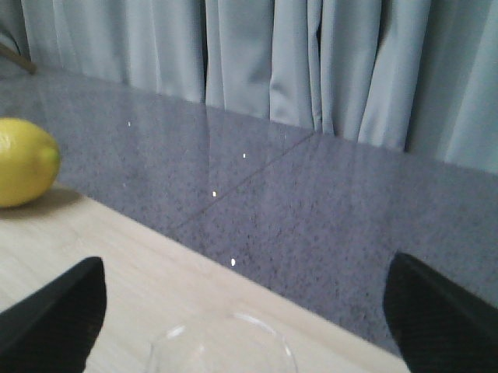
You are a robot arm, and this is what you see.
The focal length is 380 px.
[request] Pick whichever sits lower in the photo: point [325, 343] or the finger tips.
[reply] point [325, 343]
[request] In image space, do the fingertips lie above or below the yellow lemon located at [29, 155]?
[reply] below
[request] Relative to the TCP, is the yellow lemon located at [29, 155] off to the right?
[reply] no
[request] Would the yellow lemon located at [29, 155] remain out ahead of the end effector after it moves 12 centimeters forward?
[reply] yes
